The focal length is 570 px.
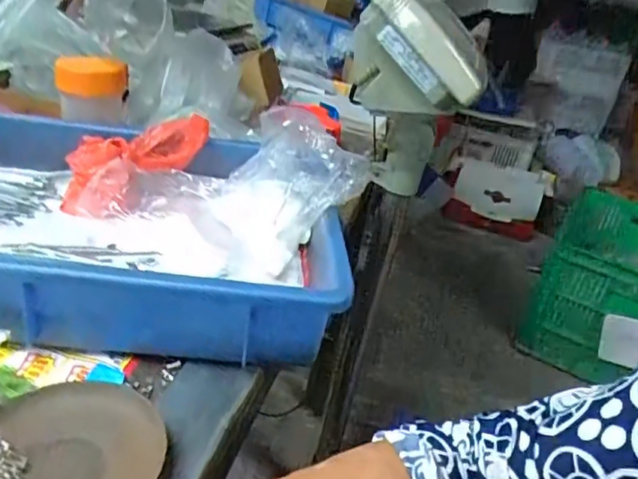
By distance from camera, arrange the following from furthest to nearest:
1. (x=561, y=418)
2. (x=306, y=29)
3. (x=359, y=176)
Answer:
(x=306, y=29), (x=359, y=176), (x=561, y=418)

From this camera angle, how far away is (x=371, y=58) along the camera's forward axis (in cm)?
71.2

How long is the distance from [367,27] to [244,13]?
175.7 cm

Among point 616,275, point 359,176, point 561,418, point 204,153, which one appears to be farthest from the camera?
point 616,275

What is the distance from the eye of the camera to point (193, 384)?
0.413 metres

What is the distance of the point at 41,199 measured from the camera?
0.615 metres

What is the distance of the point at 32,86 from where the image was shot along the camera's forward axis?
0.795 meters

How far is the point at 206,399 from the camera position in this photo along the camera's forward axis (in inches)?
15.93

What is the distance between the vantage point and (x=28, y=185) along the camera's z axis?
63.0cm

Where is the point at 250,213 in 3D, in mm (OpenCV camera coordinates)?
(-71, -27, 592)

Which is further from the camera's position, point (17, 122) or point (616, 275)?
point (616, 275)

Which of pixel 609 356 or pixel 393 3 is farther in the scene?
pixel 609 356

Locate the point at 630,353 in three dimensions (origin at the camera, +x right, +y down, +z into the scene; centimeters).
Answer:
(92.1, 33.7, 169.9)

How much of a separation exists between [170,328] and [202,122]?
27.3 cm

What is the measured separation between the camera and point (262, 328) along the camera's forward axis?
15.93 inches

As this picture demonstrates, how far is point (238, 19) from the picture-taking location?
230.3cm

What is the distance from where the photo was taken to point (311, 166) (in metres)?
0.491

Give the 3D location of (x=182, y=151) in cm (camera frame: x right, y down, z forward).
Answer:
(-14.7, -9.5, 61.9)

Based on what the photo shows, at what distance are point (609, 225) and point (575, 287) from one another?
0.403 m

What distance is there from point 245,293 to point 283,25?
170.0 centimetres

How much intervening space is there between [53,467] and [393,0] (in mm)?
584

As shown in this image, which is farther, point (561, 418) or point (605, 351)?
point (605, 351)

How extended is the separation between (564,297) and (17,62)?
1.526 metres
